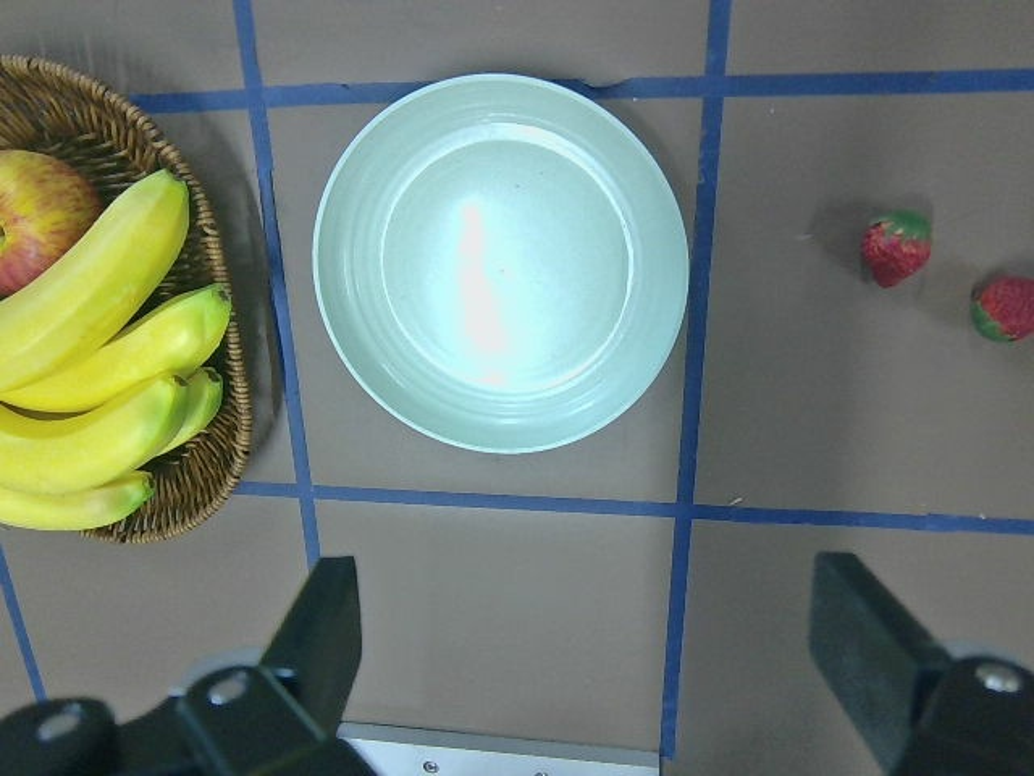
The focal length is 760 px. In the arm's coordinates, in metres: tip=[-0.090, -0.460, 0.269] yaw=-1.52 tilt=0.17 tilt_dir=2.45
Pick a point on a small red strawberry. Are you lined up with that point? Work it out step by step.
Small red strawberry: pixel (895, 243)
Where the gripper would land: (619, 297)
Offset right in the image ~ 0.131 m
Offset up in the image ~ 0.031 m
Image right, in the arm's axes = (cos(yaw), sin(yaw)) = (cos(-1.52), sin(-1.52)) = (0.051, -0.999)
Image up, in the arm's axes = (-sin(yaw), cos(yaw)) = (0.999, 0.051)
Move = offset right * image right + offset up * image up = 0.131 * (0.051, -0.999) + 0.031 * (0.999, 0.051) = (0.038, -0.129) m
Goal = tip + move = (-0.090, -0.460) + (0.038, -0.129) = (-0.052, -0.589) m
Length of the move = sqrt(0.038**2 + (-0.129)**2) = 0.134 m
Lined up (within 0.02 m)? 0.134 >= 0.02, so no
